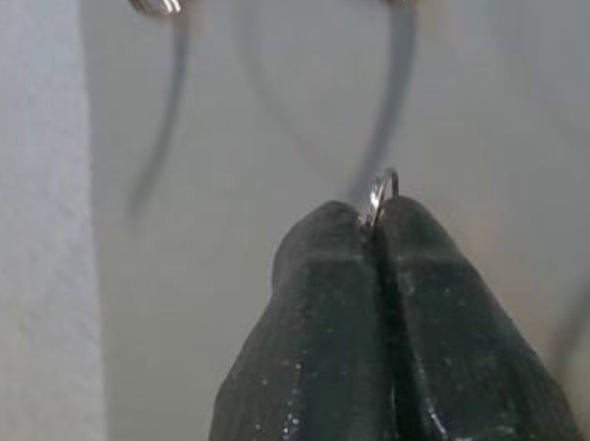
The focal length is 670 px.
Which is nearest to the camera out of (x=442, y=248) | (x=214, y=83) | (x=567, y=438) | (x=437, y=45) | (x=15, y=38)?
(x=567, y=438)

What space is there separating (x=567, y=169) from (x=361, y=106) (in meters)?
0.037

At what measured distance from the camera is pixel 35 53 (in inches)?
7.34

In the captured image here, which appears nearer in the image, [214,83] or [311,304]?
[311,304]

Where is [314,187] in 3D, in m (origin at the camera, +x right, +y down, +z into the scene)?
(0.004, -0.006, 0.127)

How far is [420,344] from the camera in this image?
6.4cm

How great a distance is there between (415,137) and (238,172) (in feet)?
0.138

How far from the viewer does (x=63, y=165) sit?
185mm

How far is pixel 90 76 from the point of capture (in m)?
0.169

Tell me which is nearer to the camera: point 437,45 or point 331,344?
point 331,344

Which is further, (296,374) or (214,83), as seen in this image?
(214,83)

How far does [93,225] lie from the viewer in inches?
7.03

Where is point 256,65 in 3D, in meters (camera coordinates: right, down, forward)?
(-0.007, -0.031, 0.131)

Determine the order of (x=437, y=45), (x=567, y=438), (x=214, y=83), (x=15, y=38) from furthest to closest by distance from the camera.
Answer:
1. (x=15, y=38)
2. (x=214, y=83)
3. (x=437, y=45)
4. (x=567, y=438)

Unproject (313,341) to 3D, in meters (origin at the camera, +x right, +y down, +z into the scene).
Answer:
(0.002, 0.011, 0.065)

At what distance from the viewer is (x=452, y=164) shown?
0.353ft

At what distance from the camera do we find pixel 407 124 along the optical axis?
0.112 metres

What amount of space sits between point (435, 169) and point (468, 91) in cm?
1.4

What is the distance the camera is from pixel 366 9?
11.4cm

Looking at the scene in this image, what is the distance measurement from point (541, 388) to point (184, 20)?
0.359ft

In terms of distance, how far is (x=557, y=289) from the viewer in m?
0.099

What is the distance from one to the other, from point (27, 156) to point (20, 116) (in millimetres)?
12
